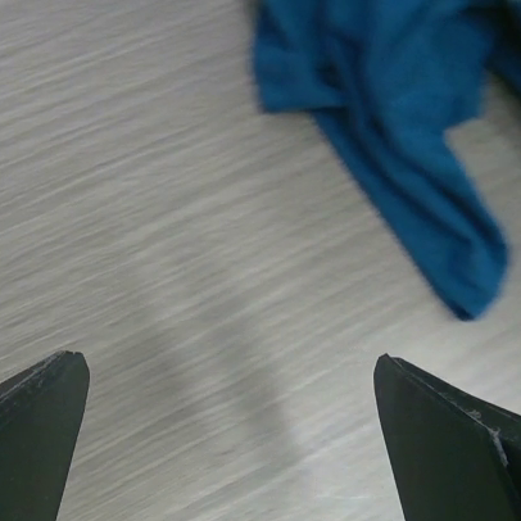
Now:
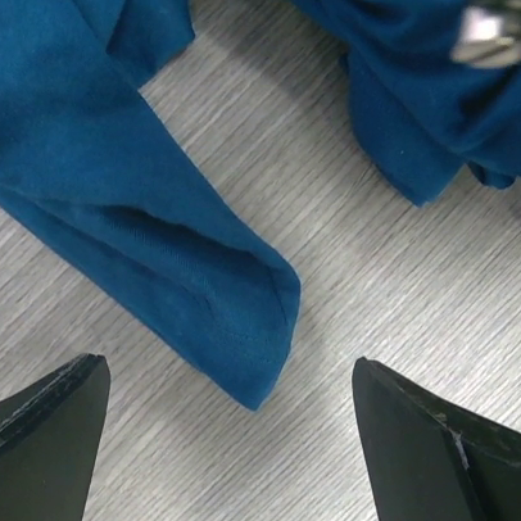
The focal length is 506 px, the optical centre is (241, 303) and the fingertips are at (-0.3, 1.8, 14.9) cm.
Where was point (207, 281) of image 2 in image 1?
[471, 233]
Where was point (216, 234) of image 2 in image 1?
[477, 211]
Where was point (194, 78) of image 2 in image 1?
[470, 137]
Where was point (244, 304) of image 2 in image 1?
[487, 254]
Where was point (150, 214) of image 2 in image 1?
[455, 187]
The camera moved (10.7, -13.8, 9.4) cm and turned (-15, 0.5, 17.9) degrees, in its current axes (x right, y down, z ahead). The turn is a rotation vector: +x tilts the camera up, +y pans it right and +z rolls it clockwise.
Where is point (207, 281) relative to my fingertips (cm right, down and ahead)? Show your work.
In image 1: (471, 233)
Lens distortion: small
Without the rotation = (471, 233) rotated by (15, -0.5, -17.9) degrees = (430, 16)
Shift in y = 16 - 281 = -265 px
Pixels from centre = 16 - 303 = -287 px
Depth = (focal length * move down - pixels from centre * move ahead) / shift = (506 * (-13.8) - (-287) * 9.4) / (-265) = (-6982.8 - (-2697.8)) / (-265) = -4285 / (-265) = 16.2 cm
Right of the camera = (x - centre x) * depth / focal length = (207 - 241) * 16.2 / 506 = -1.1 cm
Down from the camera = (y - centre y) * depth / focal length = (281 - 303) * 16.2 / 506 = -0.7 cm
From the fingertips = (right, down, depth) - fingertips = (-1.1, -0.7, 16.2) - (-0.3, 1.8, 14.9) = (-0.8, -2.5, 1.3) cm
Between the fingers? no
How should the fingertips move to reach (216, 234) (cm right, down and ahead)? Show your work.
In image 1: (477, 211)
Lens distortion: small
Without the rotation = (477, 211) rotated by (15, -0.5, -17.9) degrees = (431, -12)
Shift in y = -12 - 234 = -246 px
Pixels from centre = -12 - 303 = -315 px
Depth = (focal length * move down - pixels from centre * move ahead) / shift = (506 * (-13.8) - (-315) * 9.4) / (-246) = (-6982.8 - (-2961)) / (-246) = -4021.8 / (-246) = 16.3 cm
Right of the camera = (x - centre x) * depth / focal length = (216 - 241) * 16.3 / 506 = -0.8 cm
Down from the camera = (y - centre y) * depth / focal length = (234 - 303) * 16.3 / 506 = -2.2 cm
From the fingertips = (right, down, depth) - fingertips = (-0.8, -2.2, 16.3) - (-0.3, 1.8, 14.9) = (-0.5, -4.0, 1.4) cm
Between the fingers? no
